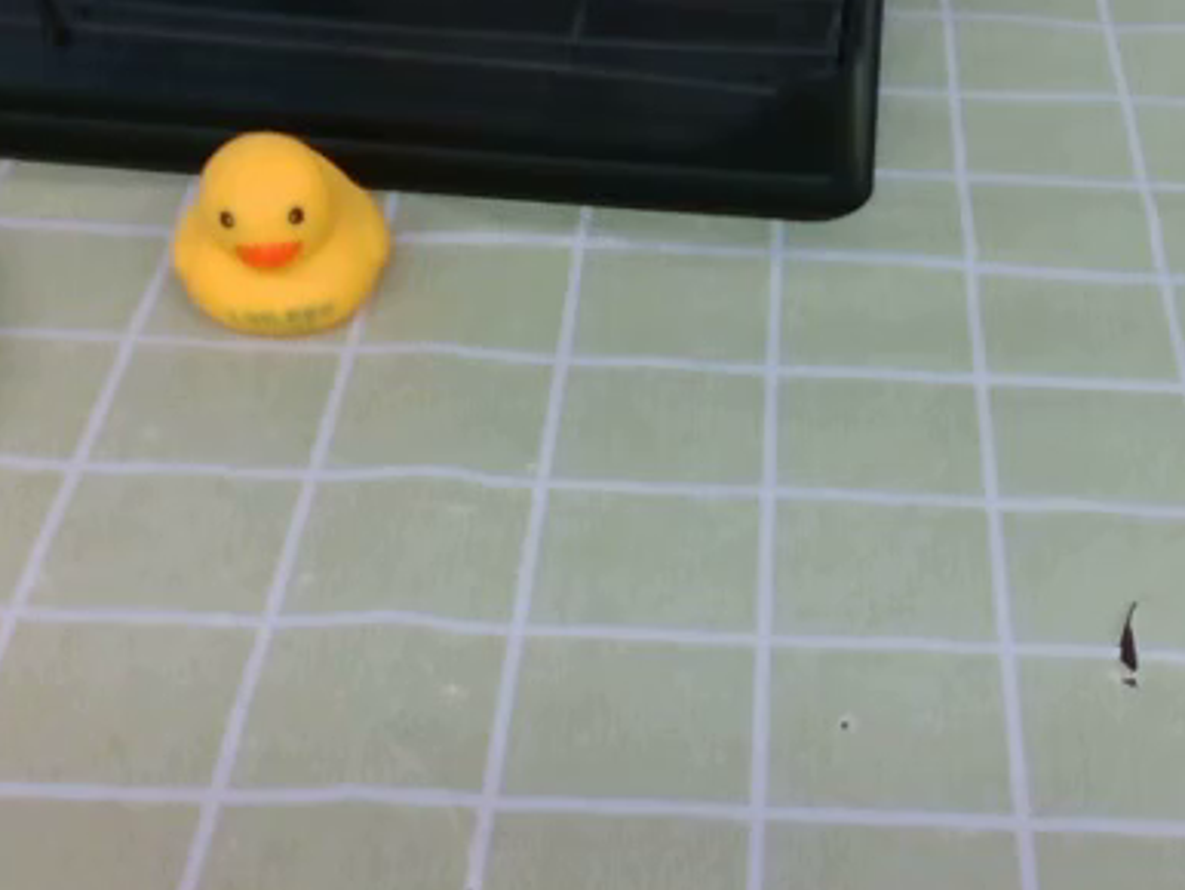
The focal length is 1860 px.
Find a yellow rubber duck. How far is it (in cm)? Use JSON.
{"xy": [283, 243], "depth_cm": 41.6}
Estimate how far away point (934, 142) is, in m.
0.52
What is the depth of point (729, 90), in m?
0.47
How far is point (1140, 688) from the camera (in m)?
0.38
